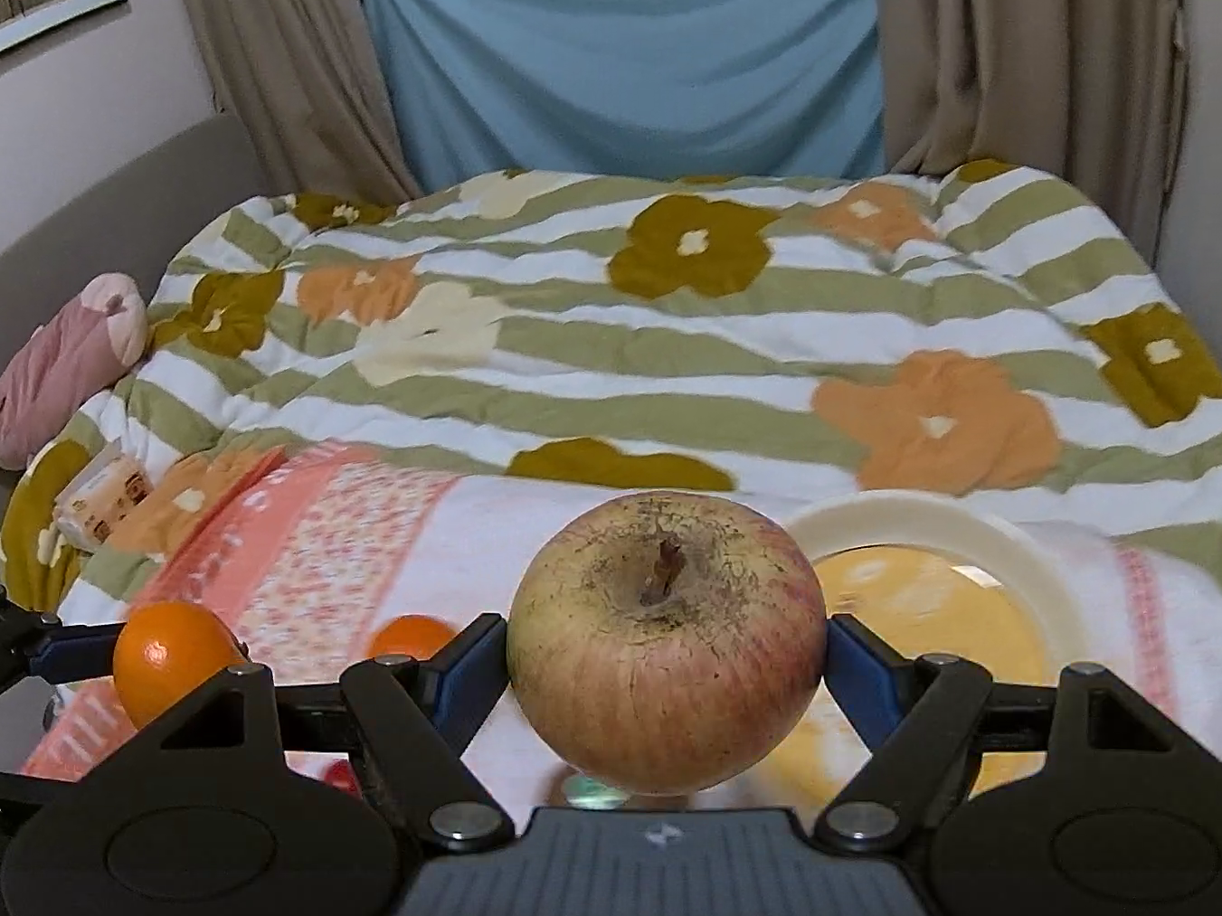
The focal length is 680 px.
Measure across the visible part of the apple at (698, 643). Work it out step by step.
Physical size ≈ 6.1 cm
Endpoints: (507, 643), (825, 643)
Size in the image = 825 − 507 = 318 px
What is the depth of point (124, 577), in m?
0.65
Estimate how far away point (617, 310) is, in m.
0.91
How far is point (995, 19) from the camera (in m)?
0.84
